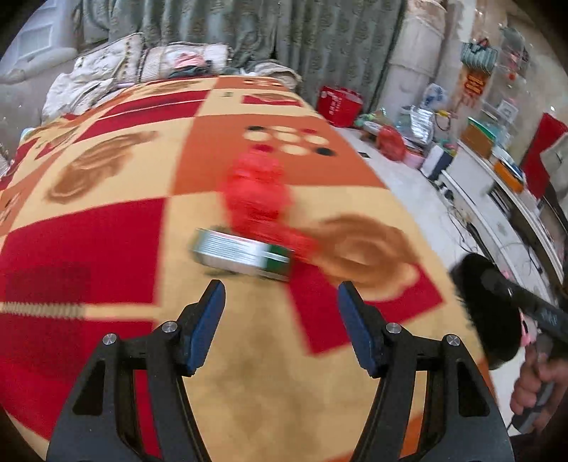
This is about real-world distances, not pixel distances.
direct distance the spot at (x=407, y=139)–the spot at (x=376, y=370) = 2075 millimetres
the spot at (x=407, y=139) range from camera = 1589 millimetres
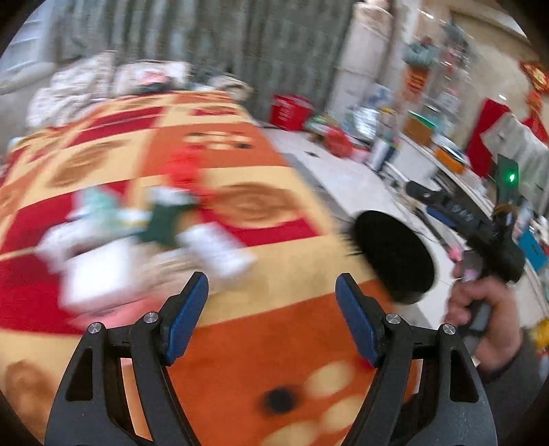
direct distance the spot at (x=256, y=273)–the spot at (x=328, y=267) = 90 millimetres
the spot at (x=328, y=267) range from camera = 253 millimetres
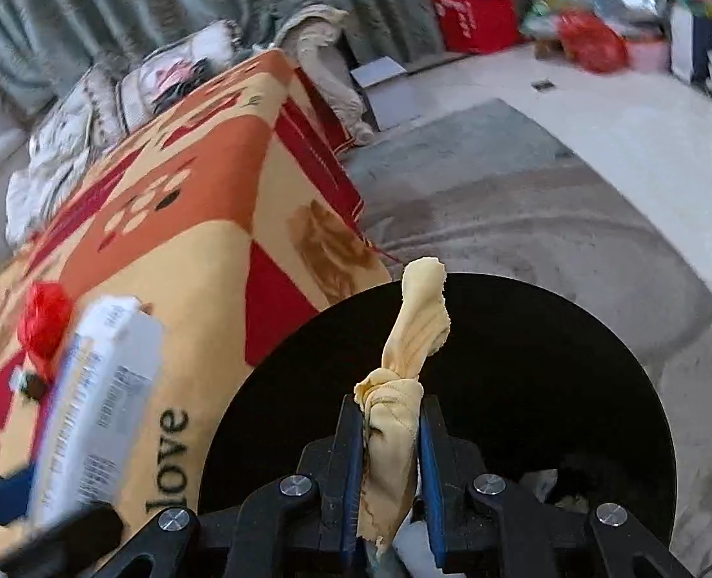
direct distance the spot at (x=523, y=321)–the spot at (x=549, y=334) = 14 millimetres
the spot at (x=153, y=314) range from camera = 259 millimetres
